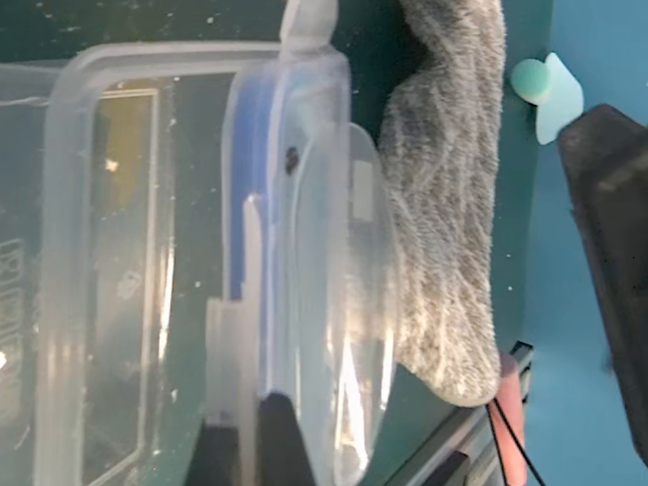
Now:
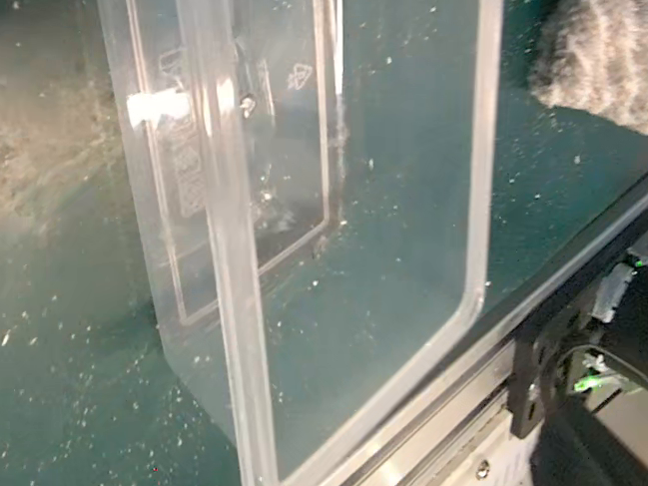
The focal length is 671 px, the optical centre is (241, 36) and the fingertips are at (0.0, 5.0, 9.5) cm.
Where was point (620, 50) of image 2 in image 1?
[413, 282]
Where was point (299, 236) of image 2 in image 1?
[113, 463]
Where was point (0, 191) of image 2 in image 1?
out of view
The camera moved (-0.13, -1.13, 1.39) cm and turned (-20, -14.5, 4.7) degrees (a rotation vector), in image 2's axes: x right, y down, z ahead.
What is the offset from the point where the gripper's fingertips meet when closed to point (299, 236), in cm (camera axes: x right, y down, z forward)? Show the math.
Match in image 1: (113, 463)
Lens distortion: small, but non-square pixels can throw off triangulation
Estimated depth ≈ 20.7 cm
Right of the camera ≈ 1.8 cm
Down from the camera ≈ 5.7 cm
Offset = (right, down, depth) − fingertips = (1.8, 5.7, 20.7) − (0.0, 5.0, 9.5) = (1.8, 0.7, 11.2) cm
Would the fingertips close on that exact spot? no
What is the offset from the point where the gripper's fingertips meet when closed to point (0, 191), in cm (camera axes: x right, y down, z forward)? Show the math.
Match in image 1: out of view, so can't triangulate
Estimated depth ≈ 13.8 cm
Right of the camera ≈ -4.9 cm
Down from the camera ≈ 2.9 cm
Offset = (right, down, depth) − fingertips = (-4.9, 2.9, 13.8) − (0.0, 5.0, 9.5) = (-4.9, -2.1, 4.3) cm
Would the fingertips close on that exact spot? no
